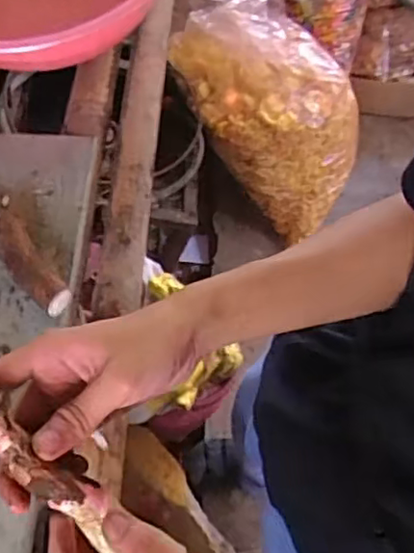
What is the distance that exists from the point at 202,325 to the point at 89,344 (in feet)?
0.242

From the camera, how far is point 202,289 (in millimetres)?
414

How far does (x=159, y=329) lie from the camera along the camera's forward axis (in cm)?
39.3

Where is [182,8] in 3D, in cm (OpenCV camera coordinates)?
(-5.7, -62.5, 141.7)

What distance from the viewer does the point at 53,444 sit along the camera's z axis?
0.359m

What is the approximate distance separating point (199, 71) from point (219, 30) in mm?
211

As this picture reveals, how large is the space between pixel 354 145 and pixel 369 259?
3.962ft

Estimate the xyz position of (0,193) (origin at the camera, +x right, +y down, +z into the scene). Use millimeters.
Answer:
(-236, -96, 708)

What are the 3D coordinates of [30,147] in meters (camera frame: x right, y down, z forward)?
(-0.211, -0.154, 0.734)

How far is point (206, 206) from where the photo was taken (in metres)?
1.735

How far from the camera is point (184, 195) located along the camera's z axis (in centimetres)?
142.1

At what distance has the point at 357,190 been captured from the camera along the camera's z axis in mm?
1935

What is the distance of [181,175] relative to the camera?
1419 mm

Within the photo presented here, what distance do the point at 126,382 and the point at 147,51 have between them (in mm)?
584

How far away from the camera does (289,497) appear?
0.615m

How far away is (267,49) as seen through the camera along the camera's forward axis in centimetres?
134.8
